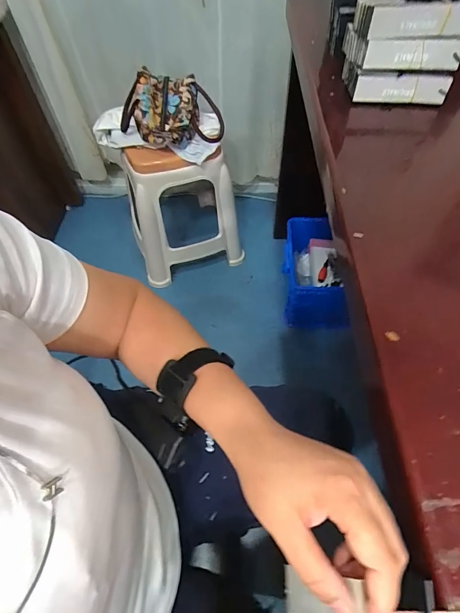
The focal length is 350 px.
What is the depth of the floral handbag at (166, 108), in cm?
92.6
